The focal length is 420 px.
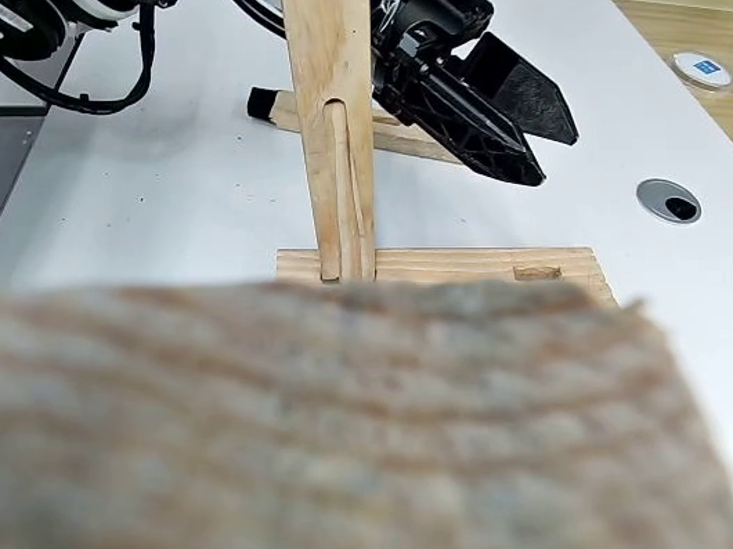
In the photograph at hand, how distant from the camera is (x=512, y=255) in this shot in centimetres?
34.5

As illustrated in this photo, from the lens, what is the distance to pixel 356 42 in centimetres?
19.8

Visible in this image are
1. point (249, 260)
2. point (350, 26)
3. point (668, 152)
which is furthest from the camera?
point (668, 152)

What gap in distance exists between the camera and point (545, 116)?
23.4 centimetres

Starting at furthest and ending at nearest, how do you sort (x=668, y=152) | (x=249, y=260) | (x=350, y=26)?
(x=668, y=152) → (x=249, y=260) → (x=350, y=26)

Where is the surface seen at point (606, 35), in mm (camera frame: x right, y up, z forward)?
(326, 324, 611)

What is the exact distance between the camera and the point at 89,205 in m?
0.345

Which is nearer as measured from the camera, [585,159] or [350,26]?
[350,26]

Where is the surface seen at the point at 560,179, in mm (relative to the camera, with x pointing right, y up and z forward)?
(188, 91, 425)

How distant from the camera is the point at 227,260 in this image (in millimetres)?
326

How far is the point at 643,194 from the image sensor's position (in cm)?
42.2

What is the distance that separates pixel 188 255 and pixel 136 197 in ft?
0.266

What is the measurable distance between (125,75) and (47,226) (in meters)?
0.209

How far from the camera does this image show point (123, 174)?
369 mm

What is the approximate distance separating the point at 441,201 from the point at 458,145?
0.155 m

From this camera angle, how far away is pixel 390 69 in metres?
0.226

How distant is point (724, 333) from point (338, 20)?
1.187ft

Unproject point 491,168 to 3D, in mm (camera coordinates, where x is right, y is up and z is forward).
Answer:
(67, 57, 234)

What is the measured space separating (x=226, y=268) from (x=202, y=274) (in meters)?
0.018

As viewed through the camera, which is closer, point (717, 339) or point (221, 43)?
point (717, 339)

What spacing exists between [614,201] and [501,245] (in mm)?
135

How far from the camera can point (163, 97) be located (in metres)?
0.437

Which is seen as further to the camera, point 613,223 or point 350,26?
point 613,223
